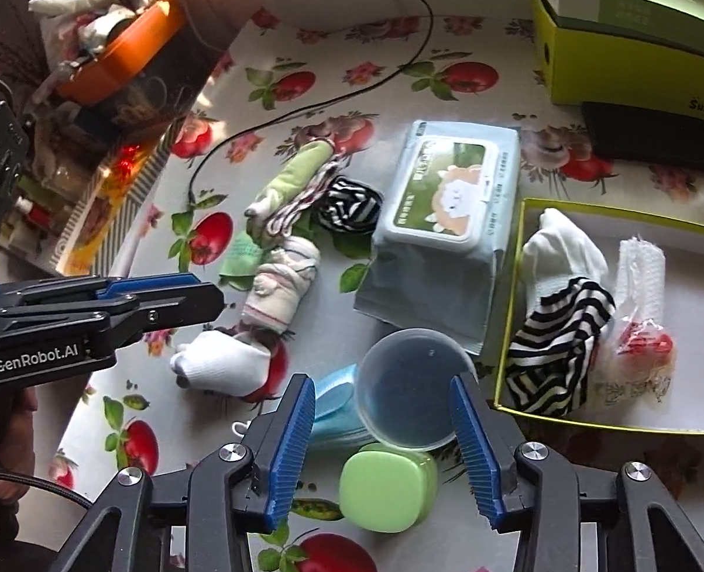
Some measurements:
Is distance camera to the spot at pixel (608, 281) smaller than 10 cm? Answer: no
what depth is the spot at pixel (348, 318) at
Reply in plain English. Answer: From where the picture was taken, the spot at pixel (348, 318) is about 29.0 cm away.
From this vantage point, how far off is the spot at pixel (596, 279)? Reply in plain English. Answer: The range from the camera to the spot at pixel (596, 279) is 19.9 cm.
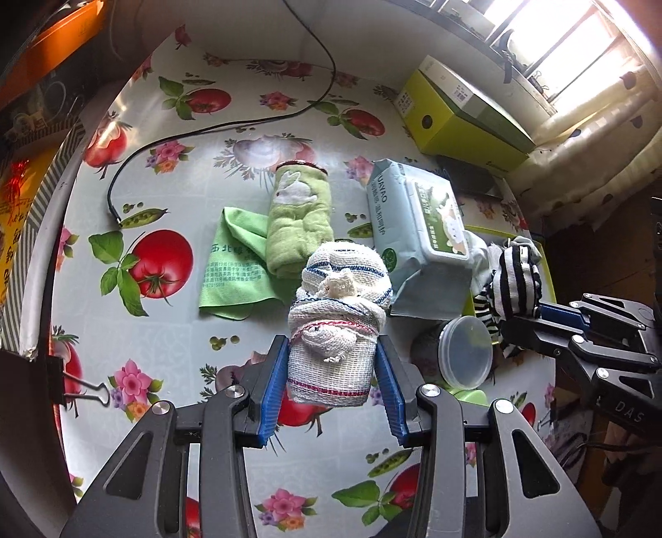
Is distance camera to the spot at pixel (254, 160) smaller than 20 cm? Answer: no
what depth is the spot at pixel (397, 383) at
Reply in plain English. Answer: From where the picture was taken, the spot at pixel (397, 383) is about 8.3 cm away.
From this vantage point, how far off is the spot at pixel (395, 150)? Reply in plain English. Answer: The range from the camera to the spot at pixel (395, 150) is 35.0 cm.
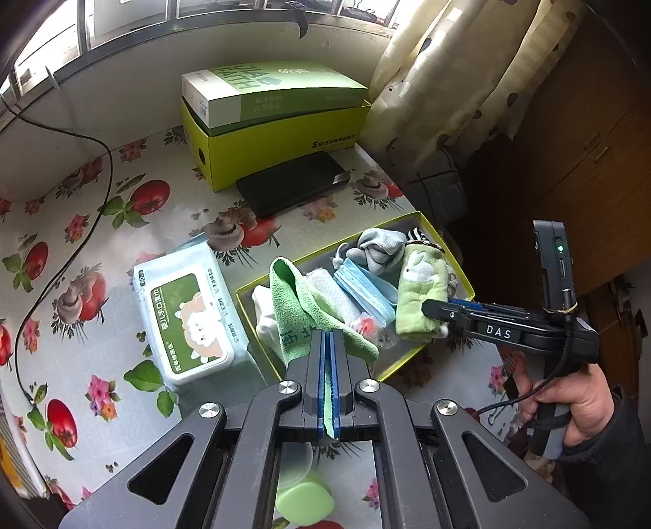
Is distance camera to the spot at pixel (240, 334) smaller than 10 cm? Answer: no
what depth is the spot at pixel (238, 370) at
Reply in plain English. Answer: From where the picture was taken, the spot at pixel (238, 370) is about 19.1 cm away.
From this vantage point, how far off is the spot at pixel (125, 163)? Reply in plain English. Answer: The range from the camera to the spot at pixel (125, 163) is 30.0 cm.
